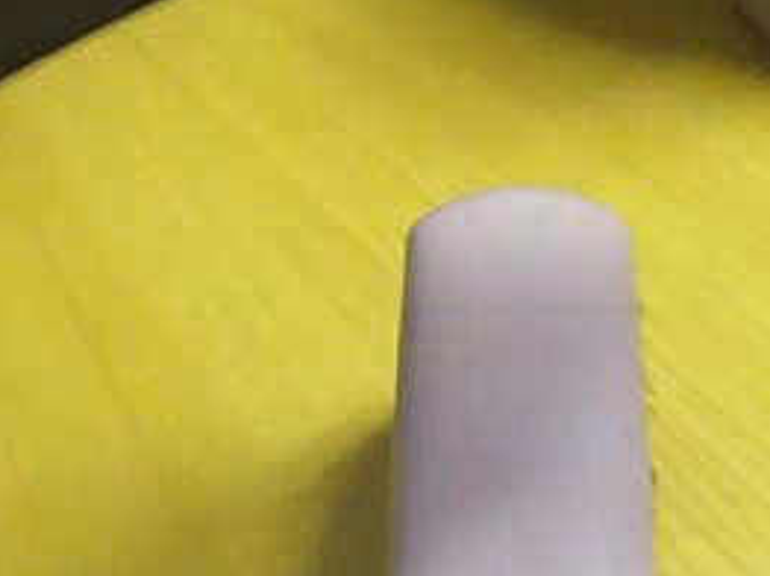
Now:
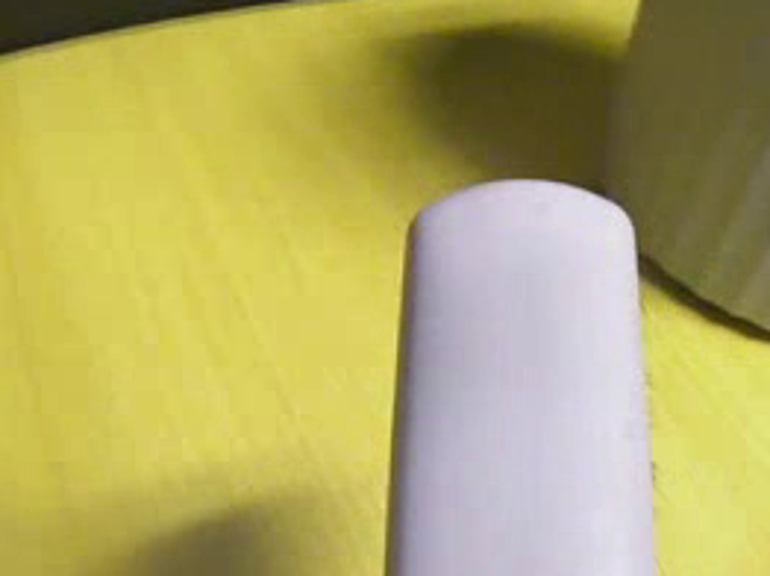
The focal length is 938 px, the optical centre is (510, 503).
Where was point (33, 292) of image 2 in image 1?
[140, 328]
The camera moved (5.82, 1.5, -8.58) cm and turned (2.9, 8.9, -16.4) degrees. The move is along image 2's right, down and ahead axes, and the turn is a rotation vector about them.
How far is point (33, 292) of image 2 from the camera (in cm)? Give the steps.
Match in image 1: (140, 328)
Lens distortion: too large to triangulate
Depth ≈ 30.3 cm
